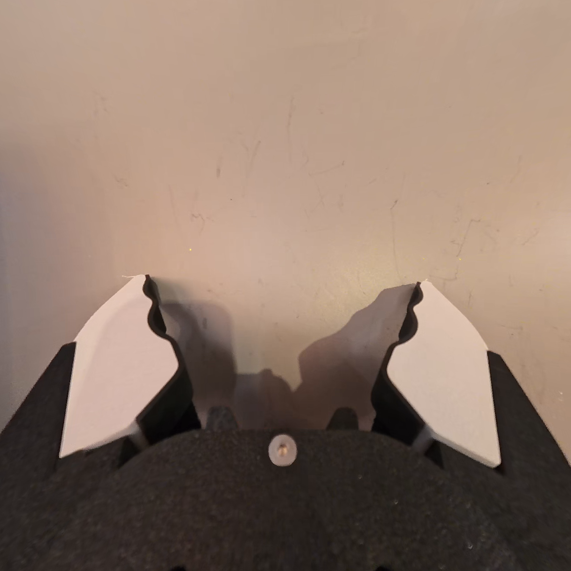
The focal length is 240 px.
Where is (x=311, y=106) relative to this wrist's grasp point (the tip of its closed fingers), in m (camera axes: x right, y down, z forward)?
(0.016, -0.098, 0.000)

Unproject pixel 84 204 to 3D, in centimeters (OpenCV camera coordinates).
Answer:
(-11.4, -4.6, 13.6)

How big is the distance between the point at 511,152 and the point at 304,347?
0.552 feet

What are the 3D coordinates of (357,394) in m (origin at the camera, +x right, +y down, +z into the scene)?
(0.038, 0.058, 0.128)

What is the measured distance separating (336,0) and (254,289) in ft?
0.62

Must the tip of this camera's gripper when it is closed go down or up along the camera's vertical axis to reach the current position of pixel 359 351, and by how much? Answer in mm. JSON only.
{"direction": "down", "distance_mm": 46}

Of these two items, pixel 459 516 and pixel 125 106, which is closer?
pixel 459 516

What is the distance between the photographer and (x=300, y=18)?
14.9cm

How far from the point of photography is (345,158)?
14.1cm

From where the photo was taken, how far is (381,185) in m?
0.14

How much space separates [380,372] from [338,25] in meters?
0.20

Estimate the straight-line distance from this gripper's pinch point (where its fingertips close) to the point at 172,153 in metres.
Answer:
0.09

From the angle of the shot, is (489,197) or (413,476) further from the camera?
(489,197)

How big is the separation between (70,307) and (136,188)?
7.4 centimetres

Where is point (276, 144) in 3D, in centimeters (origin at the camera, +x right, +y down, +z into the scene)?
(-0.6, -8.3, 14.1)

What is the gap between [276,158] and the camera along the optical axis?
140mm

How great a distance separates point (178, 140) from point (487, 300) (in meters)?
0.20

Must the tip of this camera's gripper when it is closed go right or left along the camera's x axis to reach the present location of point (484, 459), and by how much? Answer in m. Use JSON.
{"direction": "right", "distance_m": 0.044}

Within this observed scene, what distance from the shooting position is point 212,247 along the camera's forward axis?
5.30 inches

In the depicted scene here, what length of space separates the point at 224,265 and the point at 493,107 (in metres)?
0.19

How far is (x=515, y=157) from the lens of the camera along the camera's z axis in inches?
5.60

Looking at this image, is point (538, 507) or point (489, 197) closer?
point (538, 507)

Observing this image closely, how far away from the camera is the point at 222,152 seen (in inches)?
5.52

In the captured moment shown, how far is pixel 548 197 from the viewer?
0.14 meters

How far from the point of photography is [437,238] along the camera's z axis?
13.7cm
